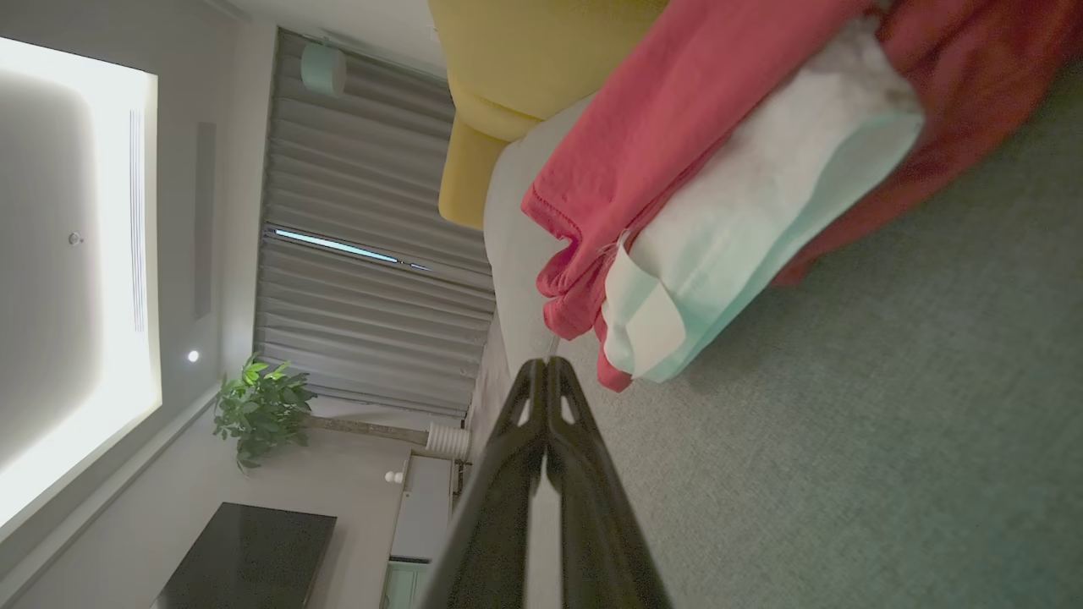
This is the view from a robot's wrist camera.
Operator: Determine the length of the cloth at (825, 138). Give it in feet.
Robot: In the real world, the longest dimension of the cloth at (825, 138) is about 0.4 ft.
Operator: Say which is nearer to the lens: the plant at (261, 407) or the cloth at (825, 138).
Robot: The nearer to the camera, of the plant at (261, 407) and the cloth at (825, 138), is the cloth.
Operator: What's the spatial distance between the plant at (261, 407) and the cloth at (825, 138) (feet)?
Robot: The vector from the plant at (261, 407) to the cloth at (825, 138) has a length of 12.0 ft.
